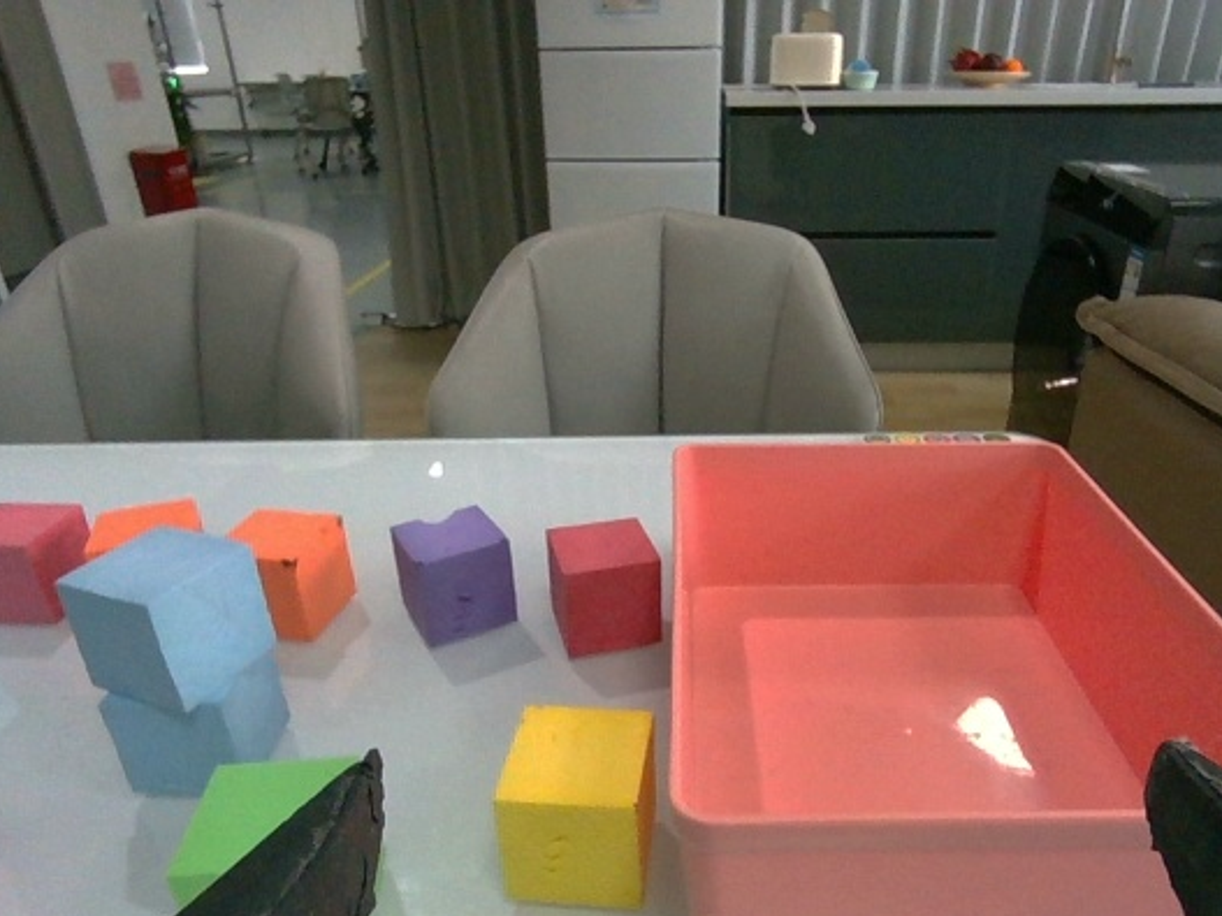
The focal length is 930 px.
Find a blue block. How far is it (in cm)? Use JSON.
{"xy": [170, 615], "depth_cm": 41.1}
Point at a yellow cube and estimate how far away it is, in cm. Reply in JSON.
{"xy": [576, 789], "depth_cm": 37.9}
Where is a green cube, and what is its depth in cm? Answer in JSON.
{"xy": [251, 798], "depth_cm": 37.7}
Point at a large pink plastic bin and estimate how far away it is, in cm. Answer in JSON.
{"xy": [937, 659], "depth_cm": 56.0}
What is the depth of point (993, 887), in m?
0.33
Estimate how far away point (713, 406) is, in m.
1.05
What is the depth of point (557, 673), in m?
0.56
